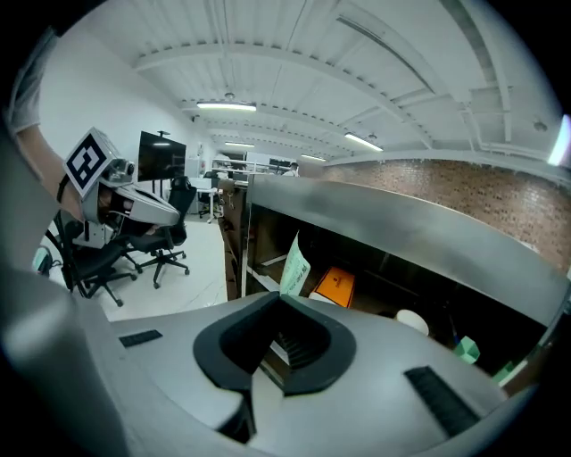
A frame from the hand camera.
Need depth of the surface at x=167, y=243 from the camera.
A. 206.9 centimetres
B. 104.9 centimetres
-> B
Could you work out the distance between the surface at x=354, y=229 and the surface at x=219, y=109?
A. 414.4 centimetres
B. 696.5 centimetres
-> A
I want to know how far the surface at x=219, y=109 is from the camera.
A. 252.4 centimetres
B. 459.8 centimetres
-> A
Is the distance from the camera to the surface at x=354, y=229 smaller than the distance from the camera to the surface at x=246, y=255?
A. Yes
B. No
-> A
Need depth of the surface at x=186, y=287 from the camera.
A. 227.2 centimetres
B. 24.6 centimetres
C. 51.6 centimetres
D. 108.2 centimetres
-> D
At what distance from the camera does the surface at x=267, y=117 appear?
A. 290.8 centimetres
B. 173.3 centimetres
C. 488.0 centimetres
D. 818.8 centimetres
-> A
Where along the depth axis is the surface at x=207, y=193, counting from the camera?
A. 1336.4 centimetres
B. 661.3 centimetres
C. 327.2 centimetres
D. 2700.9 centimetres
-> C
